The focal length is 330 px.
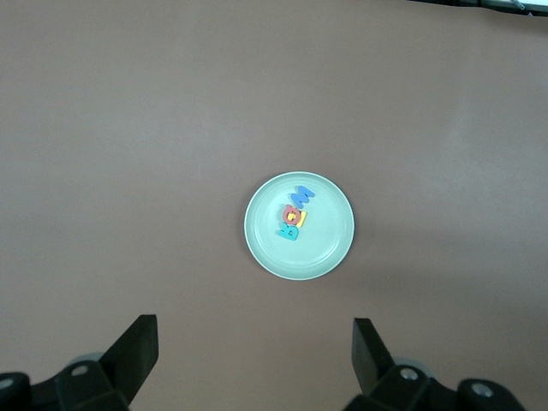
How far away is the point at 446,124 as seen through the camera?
0.604m

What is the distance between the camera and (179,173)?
0.630 meters

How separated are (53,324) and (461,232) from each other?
0.821 metres

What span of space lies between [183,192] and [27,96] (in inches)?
13.75

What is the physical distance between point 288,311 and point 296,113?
377 mm

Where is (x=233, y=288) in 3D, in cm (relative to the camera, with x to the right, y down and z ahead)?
(-8.4, 15.6, 64.5)

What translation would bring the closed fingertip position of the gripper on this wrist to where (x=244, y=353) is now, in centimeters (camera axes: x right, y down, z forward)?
(-5.4, 22.4, 49.2)

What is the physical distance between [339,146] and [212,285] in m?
0.359

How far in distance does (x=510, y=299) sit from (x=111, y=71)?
87.0 centimetres

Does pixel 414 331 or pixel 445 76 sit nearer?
pixel 445 76

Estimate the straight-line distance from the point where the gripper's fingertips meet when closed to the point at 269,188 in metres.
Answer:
0.456

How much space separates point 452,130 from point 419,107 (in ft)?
0.245

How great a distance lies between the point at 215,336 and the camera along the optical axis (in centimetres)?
65.6

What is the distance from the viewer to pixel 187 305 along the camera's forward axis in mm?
652

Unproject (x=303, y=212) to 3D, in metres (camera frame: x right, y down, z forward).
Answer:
(0.050, 0.007, 0.619)

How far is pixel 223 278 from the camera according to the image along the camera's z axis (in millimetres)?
644

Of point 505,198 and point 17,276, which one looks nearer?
point 505,198

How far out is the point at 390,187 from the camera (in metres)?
0.617

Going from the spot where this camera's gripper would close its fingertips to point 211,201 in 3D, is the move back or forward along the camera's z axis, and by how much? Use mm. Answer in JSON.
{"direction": "forward", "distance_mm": 467}

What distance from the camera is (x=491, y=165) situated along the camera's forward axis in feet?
1.991

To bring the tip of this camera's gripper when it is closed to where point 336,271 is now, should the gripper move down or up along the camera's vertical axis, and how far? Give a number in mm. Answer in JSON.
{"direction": "down", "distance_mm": 58}

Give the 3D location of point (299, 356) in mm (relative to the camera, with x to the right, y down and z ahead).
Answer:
(45, 291, 652)

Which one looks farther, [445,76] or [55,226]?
[55,226]

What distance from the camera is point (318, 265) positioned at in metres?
0.619

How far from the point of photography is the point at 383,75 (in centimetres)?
60.1
